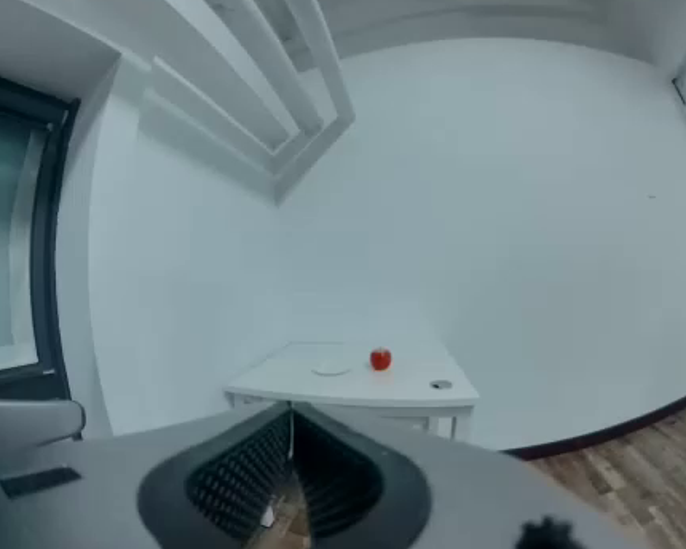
Of the surface at (144, 209) and the apple, which lies nearer to the camera? Return JSON.

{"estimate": "surface at (144, 209)"}

Are the camera and the surface at (409, 246) separated by more than 100 inches? Return JSON.

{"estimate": false}

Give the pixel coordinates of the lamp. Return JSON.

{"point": null}

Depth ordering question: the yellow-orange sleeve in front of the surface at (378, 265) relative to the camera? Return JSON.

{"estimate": null}

